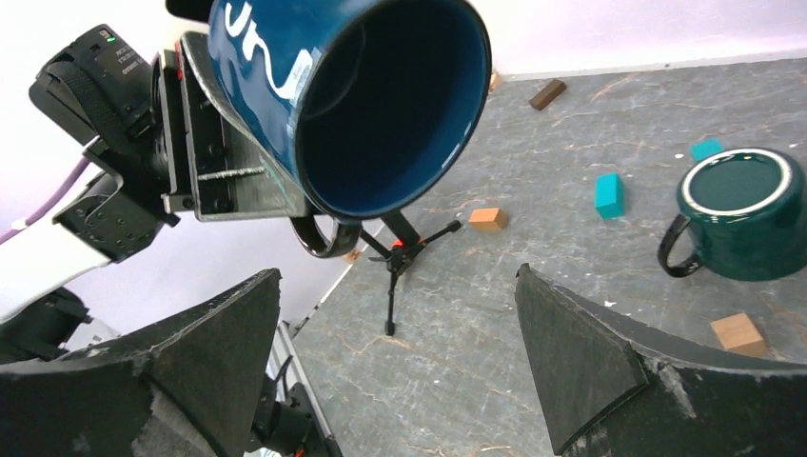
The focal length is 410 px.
Starting at the camera, which would the arm touch after the shorter straight move, the green mug located at [740, 190] or the dark blue mug located at [354, 76]? Answer: the dark blue mug
If one sentence says the green mug located at [740, 190] is not left of centre and another says the green mug located at [740, 190] is not right of centre, which sentence is correct, the second or the first? Answer: the first
If the image were mirrored left to right before planning, on which side, left or right, would the green mug located at [740, 190] appear? Answer: left
If the dark blue mug located at [354, 76] were put where the green mug located at [740, 190] is and the green mug located at [740, 190] where the dark blue mug located at [354, 76] is, would the green mug located at [740, 190] be moving away from the camera? Answer: no
